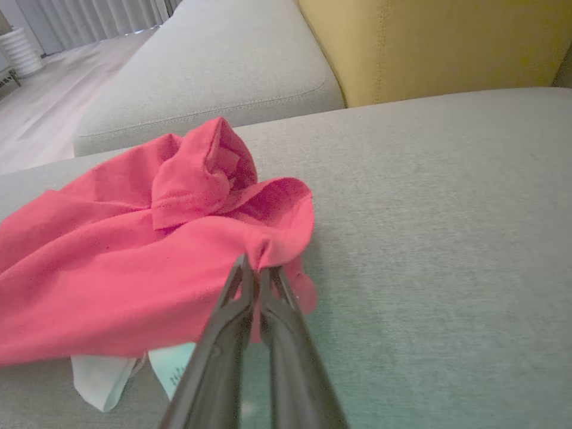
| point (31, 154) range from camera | 52.8 inches |
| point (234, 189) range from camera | 7.7 inches |
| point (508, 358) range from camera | 6.2 inches |
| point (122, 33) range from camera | 125.2 inches |
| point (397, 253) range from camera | 8.2 inches |
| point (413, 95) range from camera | 19.5 inches |
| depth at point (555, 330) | 6.5 inches |
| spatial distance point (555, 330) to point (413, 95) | 16.4 inches |
